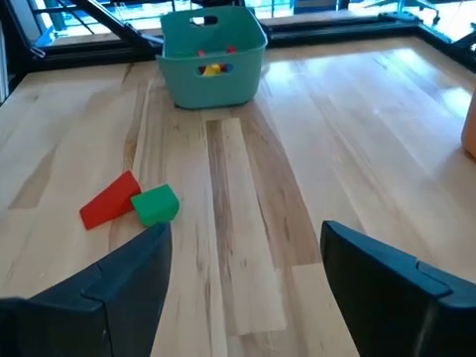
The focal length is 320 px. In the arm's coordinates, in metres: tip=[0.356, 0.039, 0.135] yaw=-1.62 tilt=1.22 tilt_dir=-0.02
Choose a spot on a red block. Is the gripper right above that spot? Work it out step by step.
Red block: at (108, 206)
Going straight down, the gripper lands: below the picture
Error right in the picture ~ -0.128 m
Error up in the picture ~ 0.147 m
Picture right, in the arm's axes = (cos(yaw), sin(yaw)) = (cos(-1.62), sin(-1.62)) = (-0.049, -0.999)
Picture up, in the arm's axes = (-sin(yaw), cos(yaw)) = (0.999, -0.049)
Move = error right * picture right + error up * picture up = -0.128 * (-0.049, -0.999) + 0.147 * (0.999, -0.049) = (0.153, 0.121) m
Target = tip + move = (0.356, 0.039) + (0.153, 0.121) = (0.509, 0.160) m
Distance to move = sqrt(0.153**2 + 0.121**2) = 0.195 m
Lined up (within 0.02 m)? 0.195 >= 0.02, so no
